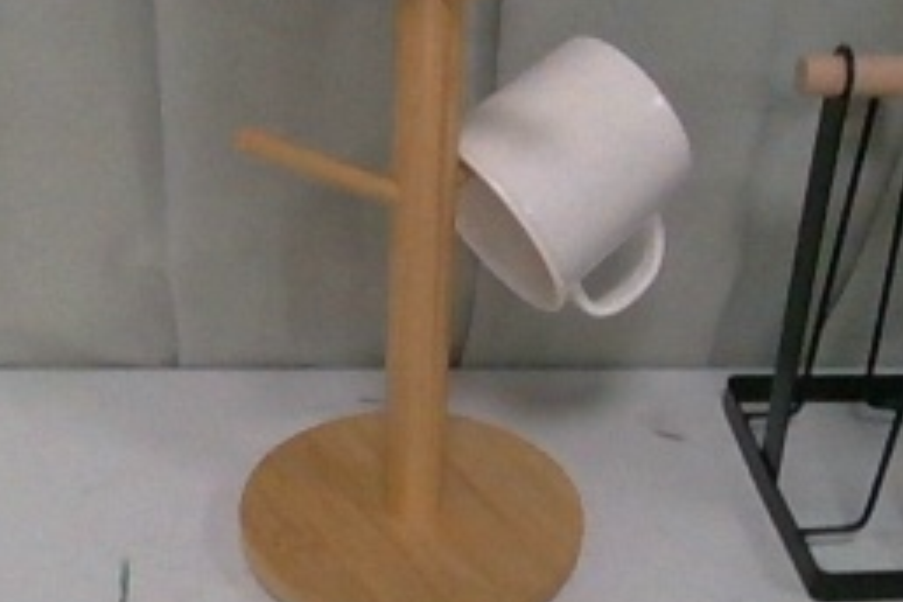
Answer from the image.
Give your best guess for how wide the cup located at (x=575, y=152) is. Roughly is fine. A gripper closing on the cup located at (x=575, y=152) needs an opening of about 83 mm.
What is the distance between the camera and the cup located at (x=575, y=152)? Roughly is fine. The camera is separated from the cup located at (x=575, y=152) by 442 mm.
